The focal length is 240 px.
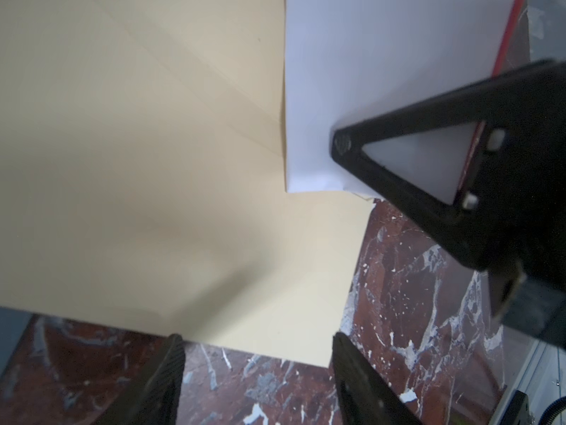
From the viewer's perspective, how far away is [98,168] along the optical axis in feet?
0.268

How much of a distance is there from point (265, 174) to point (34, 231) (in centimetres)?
9.4

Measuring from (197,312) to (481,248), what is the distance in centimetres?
11.7

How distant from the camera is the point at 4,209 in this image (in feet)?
0.220

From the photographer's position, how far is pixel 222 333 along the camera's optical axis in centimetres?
11.3

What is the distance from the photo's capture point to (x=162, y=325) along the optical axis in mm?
97

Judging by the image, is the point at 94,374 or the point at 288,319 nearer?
the point at 94,374

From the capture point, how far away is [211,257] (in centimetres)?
10.9

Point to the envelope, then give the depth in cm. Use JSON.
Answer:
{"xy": [105, 183], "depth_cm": 8.3}

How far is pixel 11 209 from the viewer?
2.68 inches

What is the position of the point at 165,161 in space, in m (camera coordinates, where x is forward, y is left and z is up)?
(0.095, 0.050, 0.020)

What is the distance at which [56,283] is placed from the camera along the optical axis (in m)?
0.076

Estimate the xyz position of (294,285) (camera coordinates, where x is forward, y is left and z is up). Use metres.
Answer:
(0.139, -0.006, -0.039)

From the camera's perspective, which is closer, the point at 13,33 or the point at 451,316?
the point at 13,33

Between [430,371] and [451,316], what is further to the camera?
[451,316]

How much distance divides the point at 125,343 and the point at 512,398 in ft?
1.638

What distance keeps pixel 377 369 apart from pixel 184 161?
0.194 meters

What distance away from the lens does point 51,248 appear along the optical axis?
0.074m
